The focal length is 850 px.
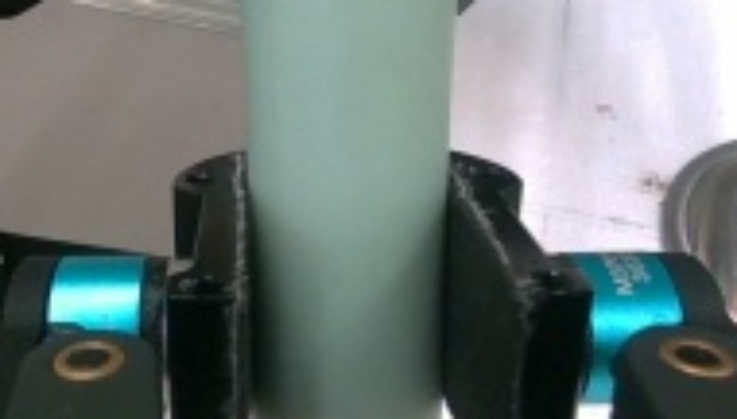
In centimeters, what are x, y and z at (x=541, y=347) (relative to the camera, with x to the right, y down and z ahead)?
(1.5, 1.2, 7.7)

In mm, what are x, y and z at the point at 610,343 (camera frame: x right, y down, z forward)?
(22, 12, 82)

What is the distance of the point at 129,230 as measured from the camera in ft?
4.095

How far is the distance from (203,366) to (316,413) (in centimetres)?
2.4

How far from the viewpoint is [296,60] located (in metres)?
0.084

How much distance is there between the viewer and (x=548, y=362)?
0.255 feet

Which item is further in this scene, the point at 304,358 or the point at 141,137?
the point at 141,137

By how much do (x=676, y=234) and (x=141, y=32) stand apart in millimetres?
1383

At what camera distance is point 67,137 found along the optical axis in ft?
4.508

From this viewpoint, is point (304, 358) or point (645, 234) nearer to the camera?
point (304, 358)

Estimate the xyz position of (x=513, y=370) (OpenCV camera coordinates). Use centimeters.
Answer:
(1.3, 1.4, 7.8)

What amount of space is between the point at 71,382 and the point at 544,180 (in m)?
0.344

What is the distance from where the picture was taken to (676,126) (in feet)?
1.400

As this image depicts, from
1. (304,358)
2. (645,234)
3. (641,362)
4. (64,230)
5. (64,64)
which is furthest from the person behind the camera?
(64,64)

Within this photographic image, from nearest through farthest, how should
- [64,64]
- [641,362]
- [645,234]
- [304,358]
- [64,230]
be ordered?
[641,362] → [304,358] → [645,234] → [64,230] → [64,64]

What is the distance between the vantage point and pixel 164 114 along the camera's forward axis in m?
1.433

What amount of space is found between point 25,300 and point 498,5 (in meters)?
0.441

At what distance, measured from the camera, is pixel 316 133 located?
0.086 metres

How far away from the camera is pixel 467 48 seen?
459mm

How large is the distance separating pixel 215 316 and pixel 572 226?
31.5 cm

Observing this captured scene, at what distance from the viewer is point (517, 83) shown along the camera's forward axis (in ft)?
1.443
